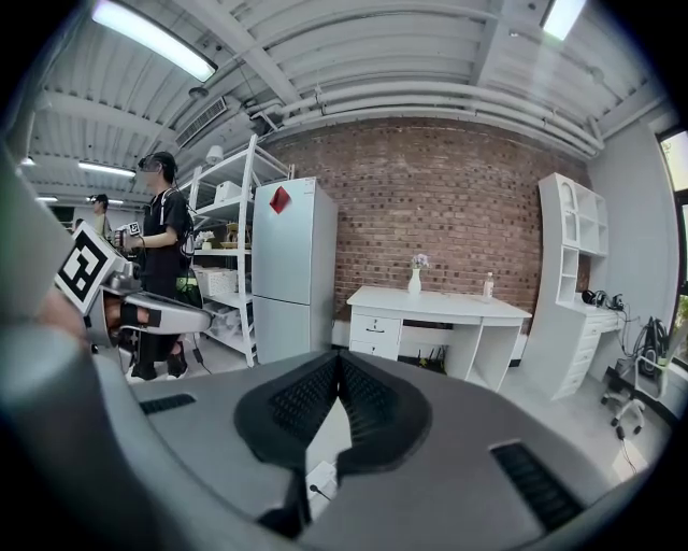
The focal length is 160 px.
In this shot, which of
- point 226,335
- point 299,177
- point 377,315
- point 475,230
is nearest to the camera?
point 377,315

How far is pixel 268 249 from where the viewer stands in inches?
42.76

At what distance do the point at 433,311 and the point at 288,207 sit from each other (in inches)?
43.25

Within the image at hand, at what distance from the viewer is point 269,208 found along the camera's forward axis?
1.05m

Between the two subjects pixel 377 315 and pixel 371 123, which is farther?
pixel 371 123

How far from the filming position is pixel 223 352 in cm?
134.4

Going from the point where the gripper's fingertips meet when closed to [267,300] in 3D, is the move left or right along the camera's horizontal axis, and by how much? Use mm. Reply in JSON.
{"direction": "left", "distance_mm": 552}

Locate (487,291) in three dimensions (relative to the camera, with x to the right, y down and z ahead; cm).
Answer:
(100.9, 12.5, 91.1)

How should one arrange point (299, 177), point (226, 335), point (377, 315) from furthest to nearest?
point (299, 177) → point (226, 335) → point (377, 315)

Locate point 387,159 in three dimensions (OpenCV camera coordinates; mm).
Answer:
(428, -1083, 1342)

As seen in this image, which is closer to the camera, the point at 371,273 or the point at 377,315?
the point at 377,315

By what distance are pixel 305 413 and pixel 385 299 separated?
102.7 centimetres

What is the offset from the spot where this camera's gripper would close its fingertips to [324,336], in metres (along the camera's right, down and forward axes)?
(-0.156, 0.498, 1.254)

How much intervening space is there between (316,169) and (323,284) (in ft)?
4.08

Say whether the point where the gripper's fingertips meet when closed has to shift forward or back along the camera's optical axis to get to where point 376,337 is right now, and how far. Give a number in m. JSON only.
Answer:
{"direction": "forward", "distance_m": 0.871}

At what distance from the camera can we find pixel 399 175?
132.9cm

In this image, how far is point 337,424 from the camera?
744 millimetres

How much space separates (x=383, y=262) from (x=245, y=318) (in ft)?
4.18

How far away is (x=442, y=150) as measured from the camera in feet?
3.86

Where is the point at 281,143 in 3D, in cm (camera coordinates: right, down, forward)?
(-78.1, -164.0, 166.6)

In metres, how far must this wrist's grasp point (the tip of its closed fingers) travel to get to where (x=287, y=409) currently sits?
0.05

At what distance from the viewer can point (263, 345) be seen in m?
1.20

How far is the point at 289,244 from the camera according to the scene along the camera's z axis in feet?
3.38

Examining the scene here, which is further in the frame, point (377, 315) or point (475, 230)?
point (475, 230)

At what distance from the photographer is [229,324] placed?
1.34 m

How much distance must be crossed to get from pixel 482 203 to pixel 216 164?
277.4cm

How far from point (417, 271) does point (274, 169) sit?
5.324 feet
